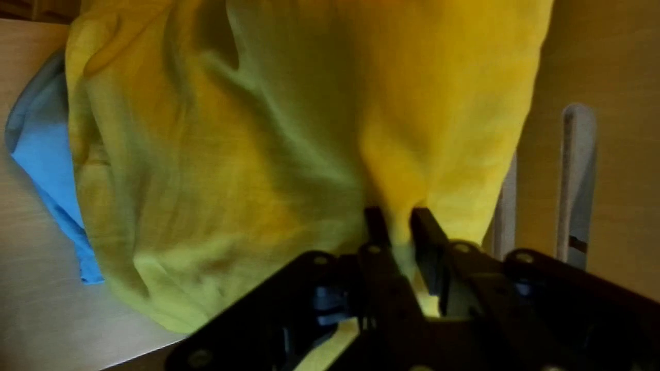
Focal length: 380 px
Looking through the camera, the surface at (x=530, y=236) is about 8.2 in away.
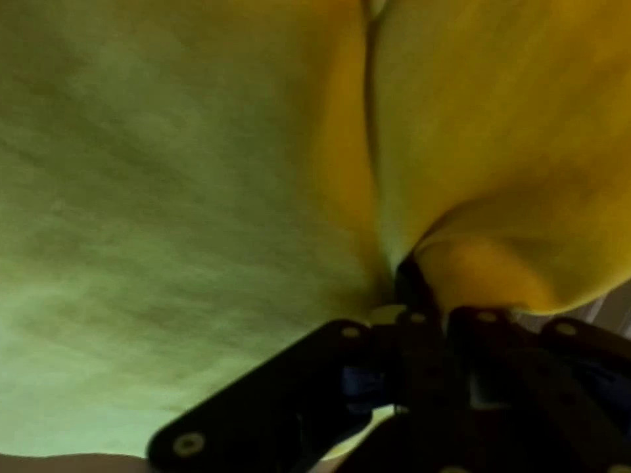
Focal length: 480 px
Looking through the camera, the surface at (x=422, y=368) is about 3.8 in away.
